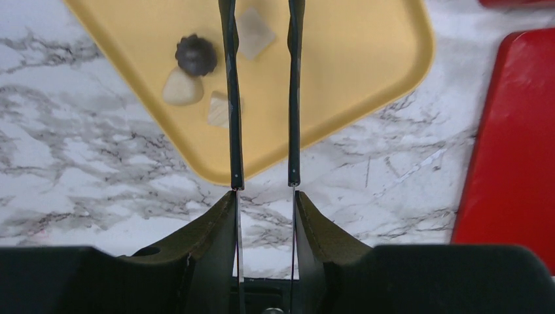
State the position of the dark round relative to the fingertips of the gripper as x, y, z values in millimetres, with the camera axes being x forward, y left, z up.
(52, 54, 94)
